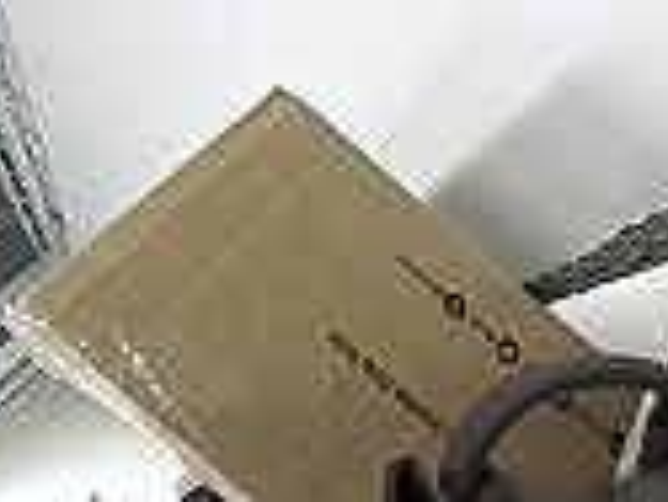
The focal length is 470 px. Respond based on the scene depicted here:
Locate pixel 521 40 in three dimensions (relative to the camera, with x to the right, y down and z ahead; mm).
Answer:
(114, -128, 277)

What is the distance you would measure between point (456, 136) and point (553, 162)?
7.1 centimetres

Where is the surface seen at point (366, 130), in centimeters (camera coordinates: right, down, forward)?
(2.8, -10.1, 39.3)

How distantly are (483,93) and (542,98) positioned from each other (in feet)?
0.128

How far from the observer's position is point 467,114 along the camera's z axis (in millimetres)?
326

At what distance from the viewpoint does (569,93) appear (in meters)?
0.276

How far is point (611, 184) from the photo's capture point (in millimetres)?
290

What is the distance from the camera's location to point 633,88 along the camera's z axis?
0.830 ft

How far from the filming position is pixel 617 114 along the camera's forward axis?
26.6 cm

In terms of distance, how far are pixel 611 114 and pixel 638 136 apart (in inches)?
0.79

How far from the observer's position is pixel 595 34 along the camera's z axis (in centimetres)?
25.0

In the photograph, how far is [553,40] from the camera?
0.265 metres

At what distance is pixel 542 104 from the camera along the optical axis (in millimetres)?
290

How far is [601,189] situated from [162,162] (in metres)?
0.544

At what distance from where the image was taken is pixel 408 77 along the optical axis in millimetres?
340

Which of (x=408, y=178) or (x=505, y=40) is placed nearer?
(x=505, y=40)

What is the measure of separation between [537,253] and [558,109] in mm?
116

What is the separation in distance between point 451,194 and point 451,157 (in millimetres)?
34

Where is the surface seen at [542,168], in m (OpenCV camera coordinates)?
(0.144, -0.057, 0.314)
